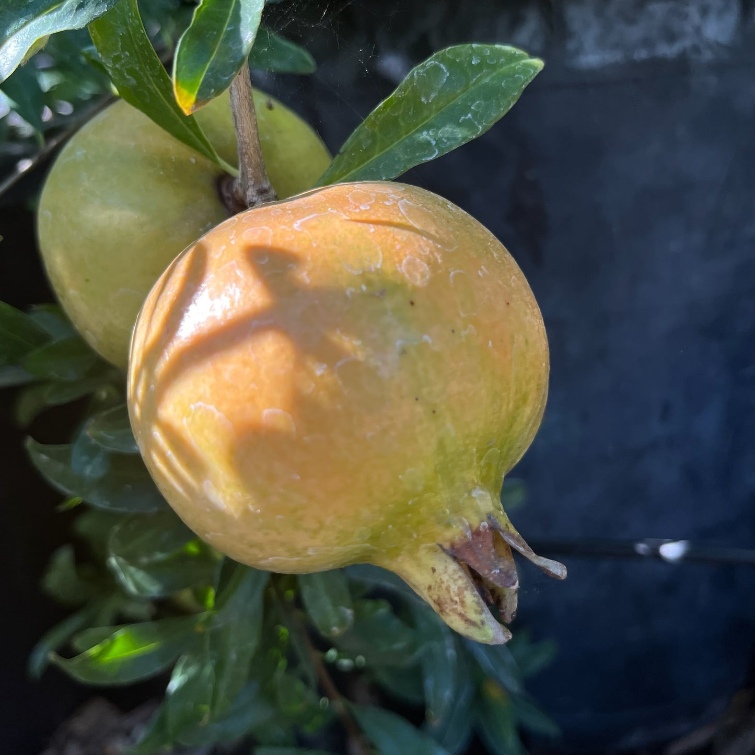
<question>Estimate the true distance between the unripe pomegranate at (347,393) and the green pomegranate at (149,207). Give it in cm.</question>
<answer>8.7</answer>
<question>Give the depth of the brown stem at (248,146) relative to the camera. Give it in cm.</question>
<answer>24.2</answer>
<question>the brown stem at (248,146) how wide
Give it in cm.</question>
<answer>0.5</answer>
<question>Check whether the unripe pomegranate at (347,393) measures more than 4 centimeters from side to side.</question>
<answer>yes</answer>
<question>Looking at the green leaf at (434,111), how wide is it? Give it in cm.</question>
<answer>2.0</answer>
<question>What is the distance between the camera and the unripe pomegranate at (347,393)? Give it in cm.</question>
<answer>19.8</answer>
